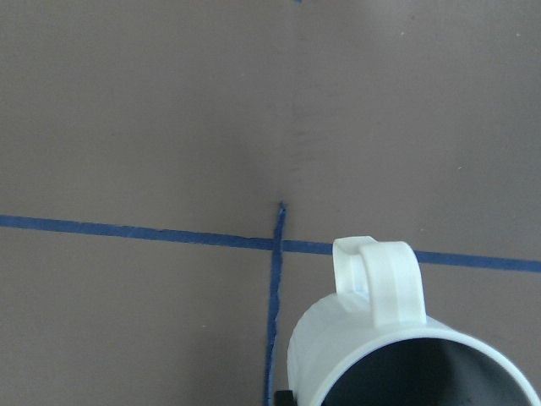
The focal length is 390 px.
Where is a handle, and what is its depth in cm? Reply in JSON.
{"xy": [380, 271], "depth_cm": 16.9}
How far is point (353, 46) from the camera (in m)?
0.326
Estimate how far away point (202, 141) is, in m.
0.330
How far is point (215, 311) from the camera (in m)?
0.333
